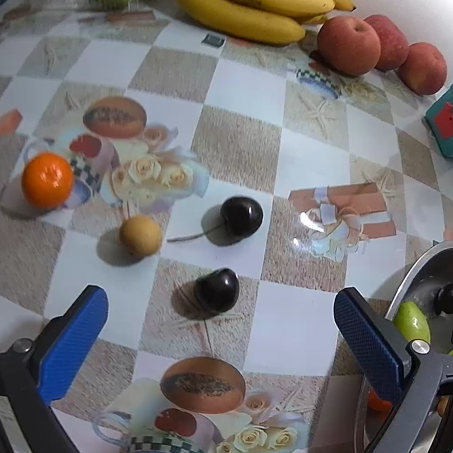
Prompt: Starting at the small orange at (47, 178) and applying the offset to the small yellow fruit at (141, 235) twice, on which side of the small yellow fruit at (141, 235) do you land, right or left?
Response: right

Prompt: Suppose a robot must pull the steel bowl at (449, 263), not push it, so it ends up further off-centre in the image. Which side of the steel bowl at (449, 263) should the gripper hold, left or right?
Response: right

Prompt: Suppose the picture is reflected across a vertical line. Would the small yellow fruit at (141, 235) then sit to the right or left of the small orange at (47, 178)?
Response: left

